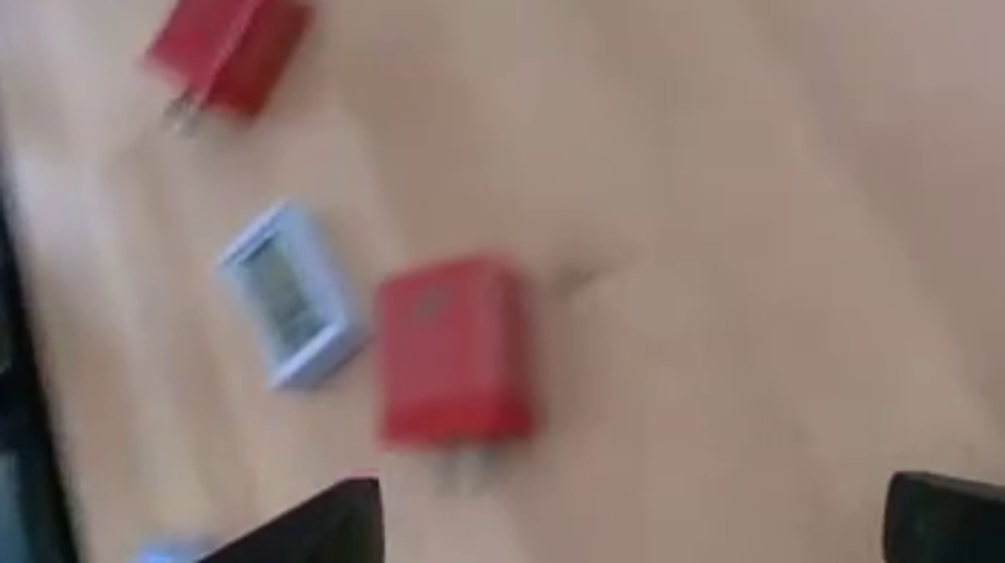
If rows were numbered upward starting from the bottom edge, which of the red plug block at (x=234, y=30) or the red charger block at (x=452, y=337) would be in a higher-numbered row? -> the red plug block
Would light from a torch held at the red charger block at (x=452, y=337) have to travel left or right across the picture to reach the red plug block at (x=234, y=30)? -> left
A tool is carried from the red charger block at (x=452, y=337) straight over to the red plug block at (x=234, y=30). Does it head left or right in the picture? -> left
